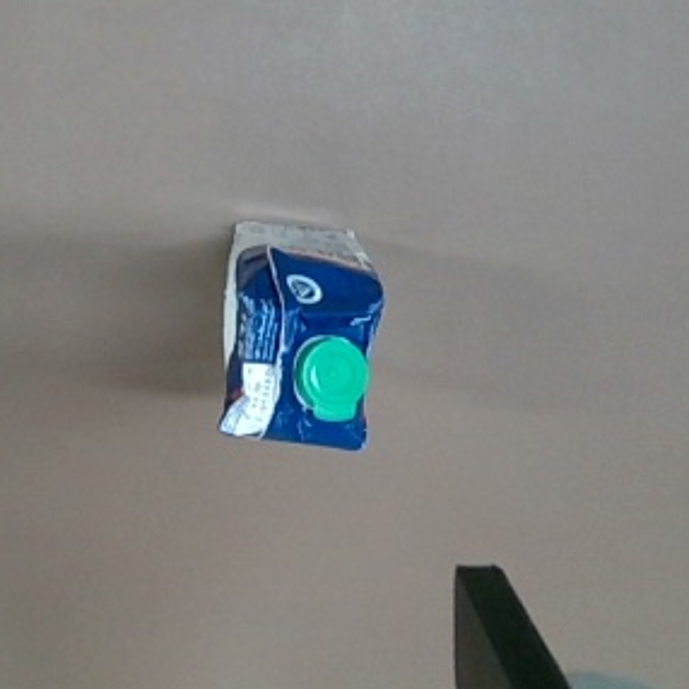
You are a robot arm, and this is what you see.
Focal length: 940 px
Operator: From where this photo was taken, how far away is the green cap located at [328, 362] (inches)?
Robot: 16
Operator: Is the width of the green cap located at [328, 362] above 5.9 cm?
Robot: No.
